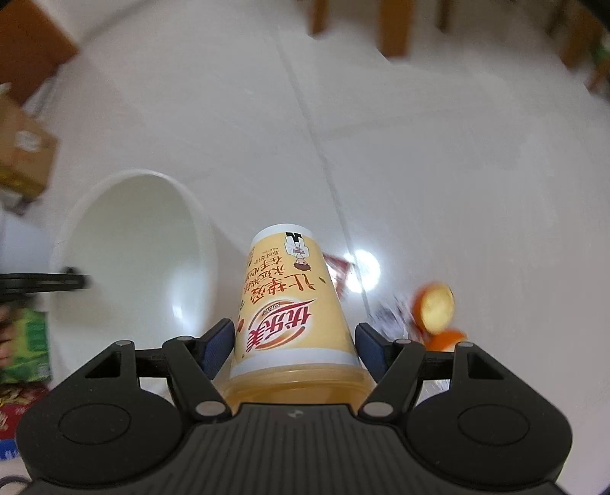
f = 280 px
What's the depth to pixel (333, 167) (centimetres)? It's 53.6 cm away.
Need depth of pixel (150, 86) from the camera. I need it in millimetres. It's about 734 mm away.
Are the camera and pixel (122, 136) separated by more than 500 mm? Yes
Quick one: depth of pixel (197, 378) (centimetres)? I'd estimate 6.9 cm.
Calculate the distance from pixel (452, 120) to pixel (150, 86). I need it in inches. Approximately 35.8 in.
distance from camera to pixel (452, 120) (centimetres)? Pixel (452, 120) sits about 50.9 cm away.
